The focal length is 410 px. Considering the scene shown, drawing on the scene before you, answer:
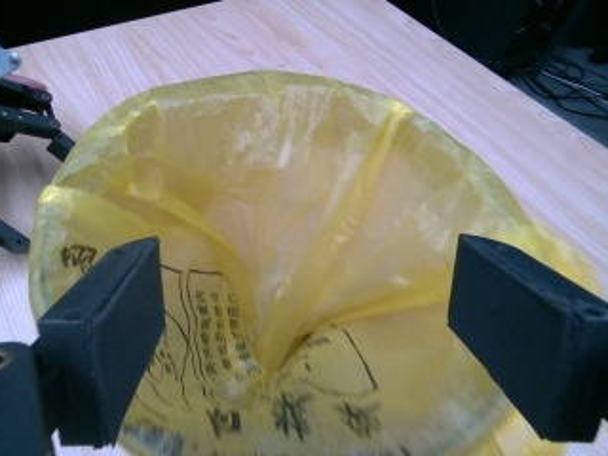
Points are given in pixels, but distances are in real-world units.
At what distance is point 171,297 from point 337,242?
8.1 centimetres

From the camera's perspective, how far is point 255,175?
18.9 centimetres

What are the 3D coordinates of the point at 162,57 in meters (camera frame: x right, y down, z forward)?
(-0.158, -0.189, 0.446)

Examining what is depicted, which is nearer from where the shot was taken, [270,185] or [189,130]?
[189,130]

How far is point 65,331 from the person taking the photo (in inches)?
2.31

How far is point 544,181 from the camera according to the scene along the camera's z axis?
41.5 centimetres

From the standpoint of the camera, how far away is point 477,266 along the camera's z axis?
91 millimetres

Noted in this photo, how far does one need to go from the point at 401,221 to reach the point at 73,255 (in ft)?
0.42

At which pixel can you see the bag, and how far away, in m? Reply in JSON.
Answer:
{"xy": [42, 198], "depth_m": 0.127}

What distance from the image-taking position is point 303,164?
19.0cm

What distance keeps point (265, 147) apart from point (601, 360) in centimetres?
14.3

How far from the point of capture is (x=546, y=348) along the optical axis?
2.85 inches

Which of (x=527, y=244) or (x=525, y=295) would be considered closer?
(x=525, y=295)

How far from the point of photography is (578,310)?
0.225ft

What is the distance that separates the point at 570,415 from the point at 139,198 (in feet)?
0.49

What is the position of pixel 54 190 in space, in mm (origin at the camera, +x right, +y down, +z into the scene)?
(-82, -12, 129)

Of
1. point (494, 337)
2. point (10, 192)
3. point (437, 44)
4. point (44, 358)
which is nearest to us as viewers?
point (44, 358)

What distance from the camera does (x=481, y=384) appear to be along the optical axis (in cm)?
10.5
